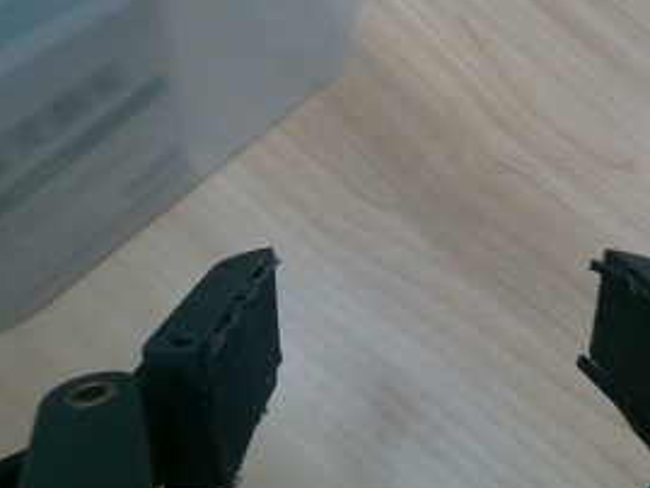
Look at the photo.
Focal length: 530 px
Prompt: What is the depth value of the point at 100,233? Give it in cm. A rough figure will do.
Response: 15 cm

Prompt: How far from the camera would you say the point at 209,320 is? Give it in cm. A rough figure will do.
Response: 8 cm

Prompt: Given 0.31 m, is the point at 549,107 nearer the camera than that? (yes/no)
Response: yes

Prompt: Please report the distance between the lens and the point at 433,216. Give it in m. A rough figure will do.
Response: 0.19 m

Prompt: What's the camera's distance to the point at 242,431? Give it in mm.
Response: 83 mm

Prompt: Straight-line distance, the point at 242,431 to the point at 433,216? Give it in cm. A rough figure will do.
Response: 12 cm

